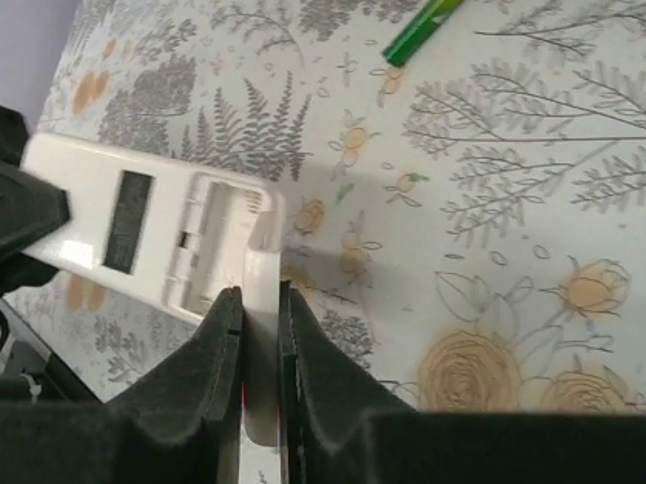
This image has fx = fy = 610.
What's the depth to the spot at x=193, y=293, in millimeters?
199
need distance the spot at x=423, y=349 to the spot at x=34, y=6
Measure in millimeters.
663
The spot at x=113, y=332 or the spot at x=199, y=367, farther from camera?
spot at x=113, y=332
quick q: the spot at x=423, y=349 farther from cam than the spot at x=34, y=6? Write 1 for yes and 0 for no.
0
